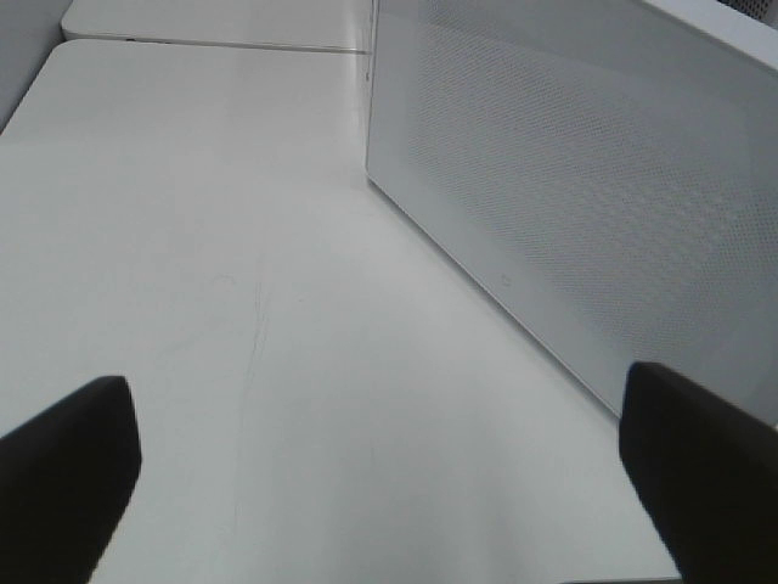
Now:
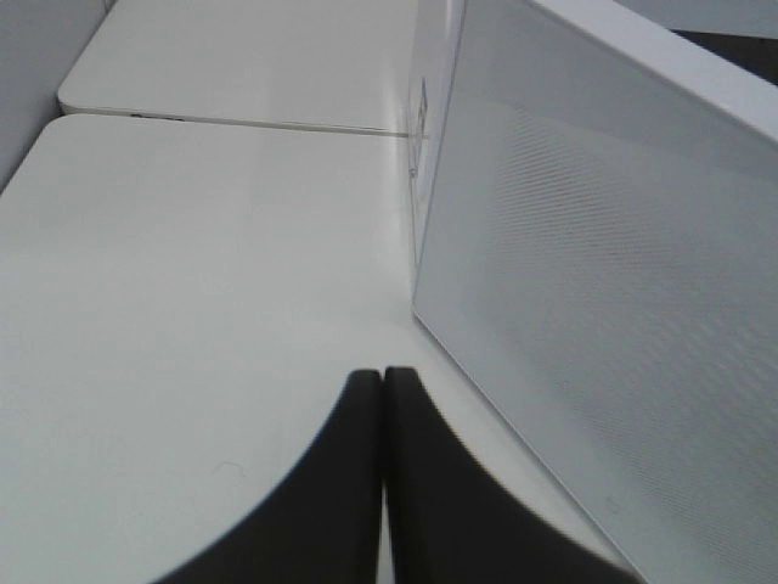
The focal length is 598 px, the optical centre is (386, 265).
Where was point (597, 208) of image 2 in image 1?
[475, 41]
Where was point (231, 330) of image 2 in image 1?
[220, 193]
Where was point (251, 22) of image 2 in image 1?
out of view
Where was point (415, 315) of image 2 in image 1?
[368, 178]
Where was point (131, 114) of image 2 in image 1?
[127, 39]
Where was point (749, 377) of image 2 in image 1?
[568, 140]
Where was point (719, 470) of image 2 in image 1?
[561, 220]
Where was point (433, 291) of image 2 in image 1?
[379, 151]
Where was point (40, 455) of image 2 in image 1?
[77, 273]
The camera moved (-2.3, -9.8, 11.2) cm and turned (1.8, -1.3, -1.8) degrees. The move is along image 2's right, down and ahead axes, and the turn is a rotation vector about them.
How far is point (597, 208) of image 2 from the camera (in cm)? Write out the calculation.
Same point in image 1: (475, 41)
Lens distortion: small
Corrected for the turn = (475, 41) rotated by (-1.8, 1.3, 1.8) degrees = (495, 64)
Shift in y = 64 - 208 = -144 px
Pixels from centre = 64 - 265 = -201 px
Depth = (focal length * move down - pixels from centre * move ahead) / shift = (598 * (-9.8) - (-201) * 11.2) / (-144) = (-5860.4 - (-2251.2)) / (-144) = -3609.2 / (-144) = 25.1 cm
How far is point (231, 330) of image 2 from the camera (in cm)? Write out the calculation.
Same point in image 1: (220, 193)
Lens distortion: small
Corrected for the turn = (220, 193) rotated by (-1.8, 1.3, 1.8) degrees = (237, 207)
Shift in y = 207 - 330 = -123 px
Pixels from centre = 207 - 265 = -58 px
Depth = (focal length * move down - pixels from centre * move ahead) / shift = (598 * (-9.8) - (-58) * 11.2) / (-123) = (-5860.4 - (-649.6)) / (-123) = -5210.8 / (-123) = 42.4 cm
